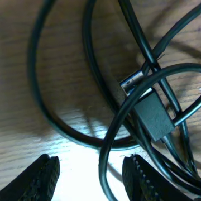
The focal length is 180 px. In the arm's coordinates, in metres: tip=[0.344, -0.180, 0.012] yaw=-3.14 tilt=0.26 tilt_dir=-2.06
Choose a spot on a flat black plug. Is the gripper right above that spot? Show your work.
Flat black plug: pixel (152, 112)
Going straight down, the gripper lands at: (85, 146)
Gap right in the picture ≈ 0.033 m
Gap up in the picture ≈ 0.027 m
Picture right, in the arm's axes = (cos(yaw), sin(yaw)) = (cos(-3.14), sin(-3.14)) = (-1.000, -0.002)
Picture up, in the arm's axes = (-sin(yaw), cos(yaw)) = (0.002, -1.000)
Move = gap right × picture right + gap up × picture up = 0.033 × (-1.000, -0.002) + 0.027 × (0.002, -1.000) = (-0.033, -0.027) m
Target = tip + move = (0.344, -0.180) + (-0.033, -0.027) = (0.311, -0.207) m
Distance to move = √((-0.033)² + (-0.027)²) = 0.043 m
Lined up (within 0.02 m)? 0.043 ≥ 0.02, so no
